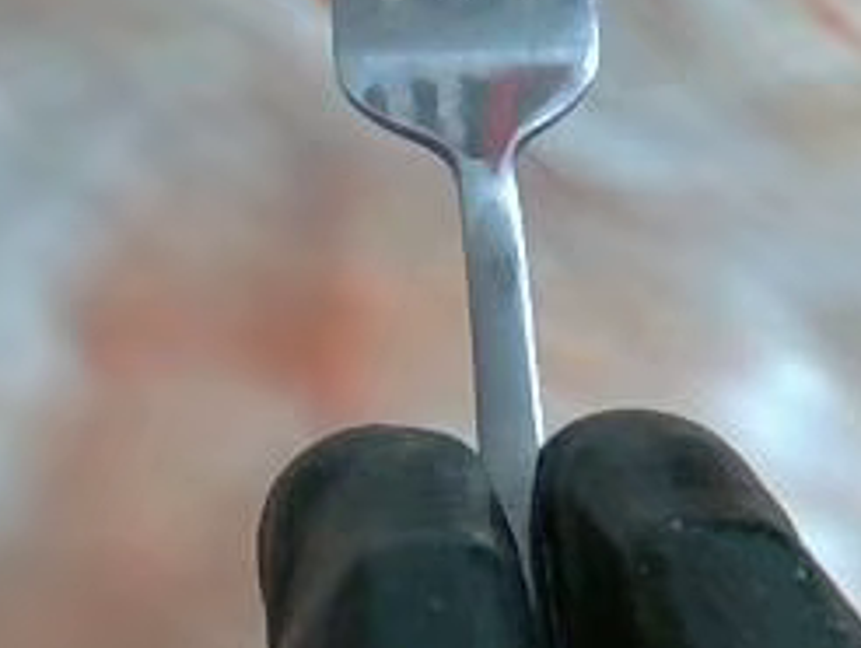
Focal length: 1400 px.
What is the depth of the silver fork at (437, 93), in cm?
12.4
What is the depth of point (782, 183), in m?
0.230
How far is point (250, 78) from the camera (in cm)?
23.3
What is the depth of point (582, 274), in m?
0.209
